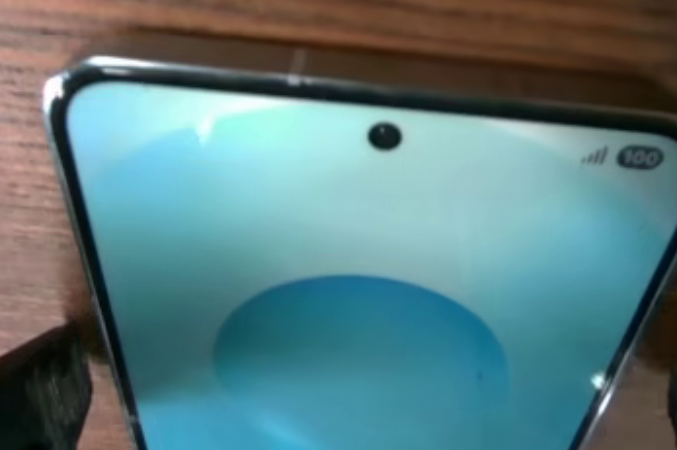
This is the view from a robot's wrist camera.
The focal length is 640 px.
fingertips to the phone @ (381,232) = 3.2 centimeters
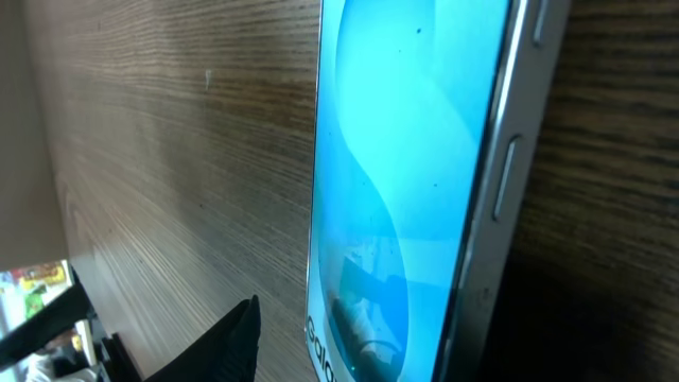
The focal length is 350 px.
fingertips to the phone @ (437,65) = 6.9 centimeters
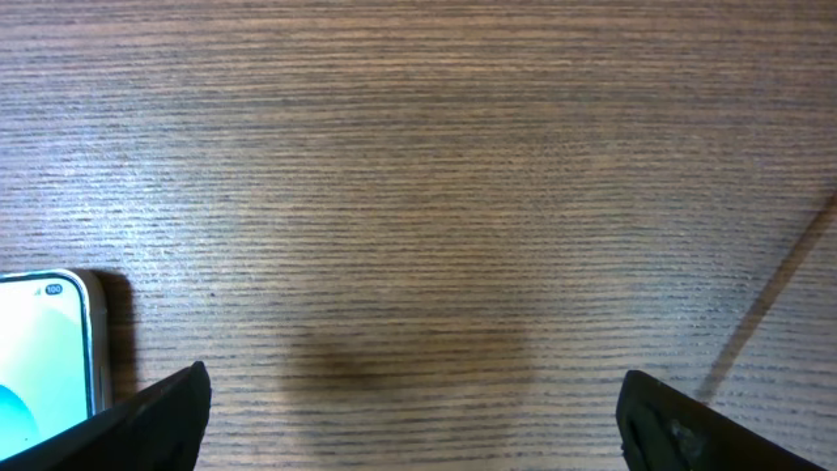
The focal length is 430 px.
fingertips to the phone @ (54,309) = 9.7 centimeters
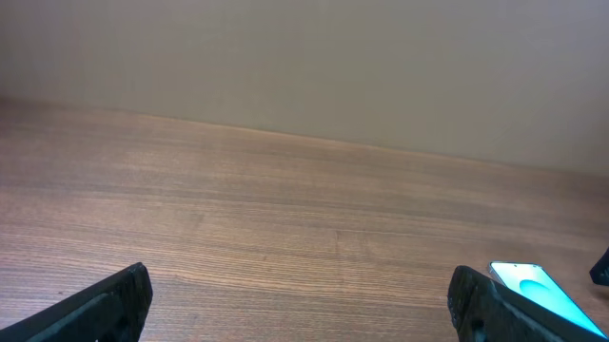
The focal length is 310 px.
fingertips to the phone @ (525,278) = 37.0 centimeters
